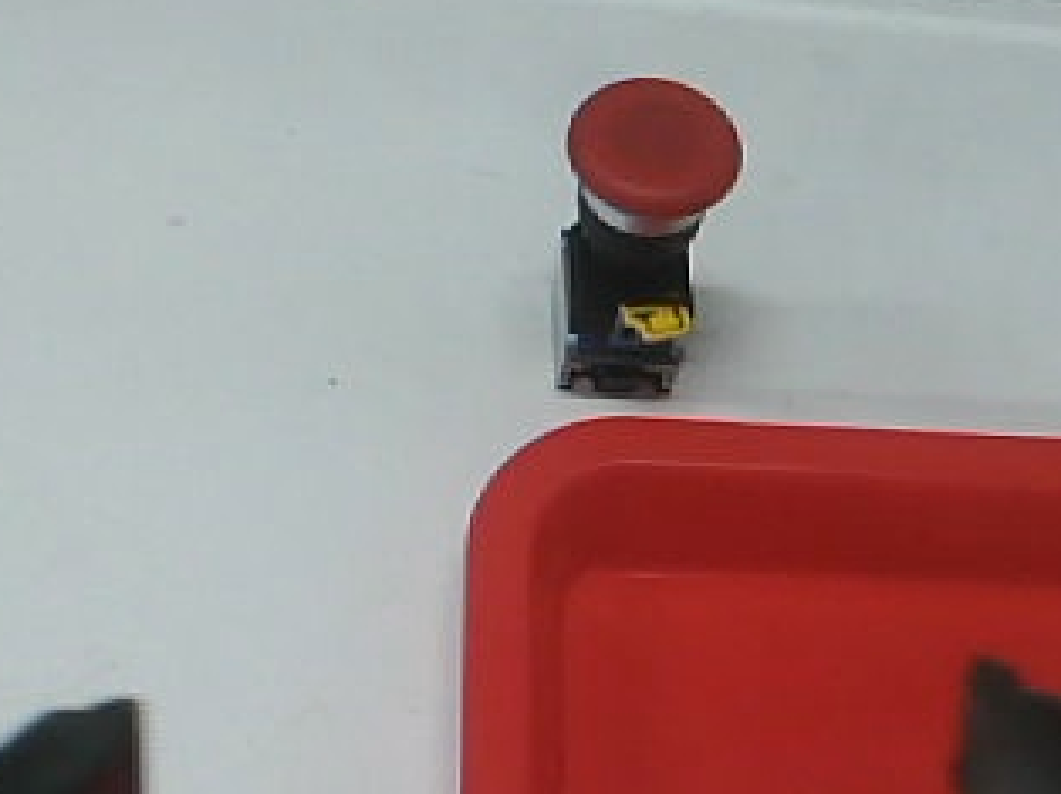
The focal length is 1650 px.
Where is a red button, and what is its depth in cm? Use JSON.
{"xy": [653, 150], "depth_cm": 35.6}
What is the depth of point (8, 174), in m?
0.437
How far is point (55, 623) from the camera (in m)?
0.368
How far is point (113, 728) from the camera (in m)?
0.103
